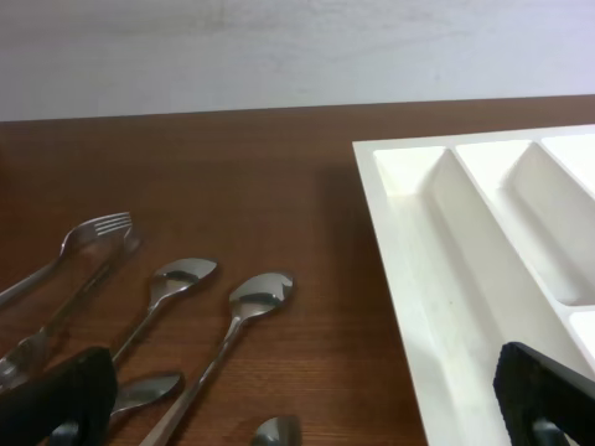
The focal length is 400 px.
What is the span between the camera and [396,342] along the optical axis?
27.5 cm

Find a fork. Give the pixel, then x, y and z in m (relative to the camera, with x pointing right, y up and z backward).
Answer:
[97, 233], at (-0.199, -0.011, -0.404)

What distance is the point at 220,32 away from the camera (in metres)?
0.557

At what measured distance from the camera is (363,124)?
551 millimetres

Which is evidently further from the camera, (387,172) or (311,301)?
(387,172)

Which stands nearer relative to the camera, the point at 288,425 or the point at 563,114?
the point at 288,425

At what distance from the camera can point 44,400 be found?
0.236 feet

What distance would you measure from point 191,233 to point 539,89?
534 millimetres

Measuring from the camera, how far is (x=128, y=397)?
256 millimetres

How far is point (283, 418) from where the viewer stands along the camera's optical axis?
0.242 metres

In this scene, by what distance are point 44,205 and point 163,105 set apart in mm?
247

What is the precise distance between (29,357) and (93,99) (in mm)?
455

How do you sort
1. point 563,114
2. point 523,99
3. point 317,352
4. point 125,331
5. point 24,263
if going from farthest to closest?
point 523,99 → point 563,114 → point 24,263 → point 125,331 → point 317,352

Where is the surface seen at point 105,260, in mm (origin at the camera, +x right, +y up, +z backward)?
(-174, -35, -371)

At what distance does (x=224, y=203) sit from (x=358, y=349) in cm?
22.1

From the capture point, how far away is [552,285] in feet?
0.991

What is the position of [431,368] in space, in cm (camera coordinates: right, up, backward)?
(6.9, -7.5, -20.4)

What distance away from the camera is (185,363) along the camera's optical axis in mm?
277
